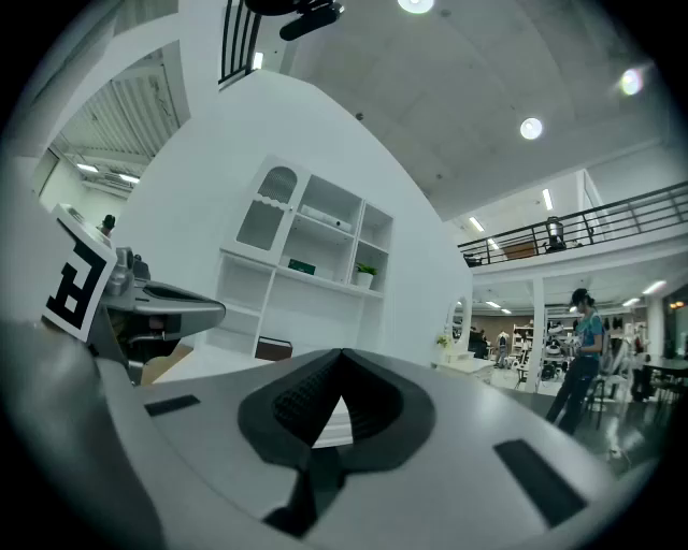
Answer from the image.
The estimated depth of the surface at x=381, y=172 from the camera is 5.2 feet.
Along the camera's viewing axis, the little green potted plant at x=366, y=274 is 3.3 feet out.
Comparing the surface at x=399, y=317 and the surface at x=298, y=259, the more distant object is the surface at x=399, y=317.
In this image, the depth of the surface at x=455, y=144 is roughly 8.8 feet.
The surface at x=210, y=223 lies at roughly 2.6 feet from the camera.
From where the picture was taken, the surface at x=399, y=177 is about 5.7 feet away.
